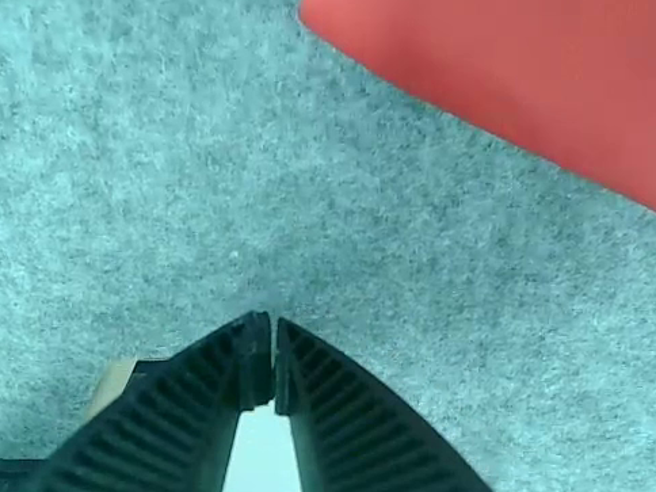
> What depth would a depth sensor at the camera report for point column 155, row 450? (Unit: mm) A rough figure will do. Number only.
92
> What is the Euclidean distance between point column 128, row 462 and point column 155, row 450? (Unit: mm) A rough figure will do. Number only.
5
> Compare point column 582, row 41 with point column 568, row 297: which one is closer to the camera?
point column 582, row 41
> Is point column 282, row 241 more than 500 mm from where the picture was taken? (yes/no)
No.
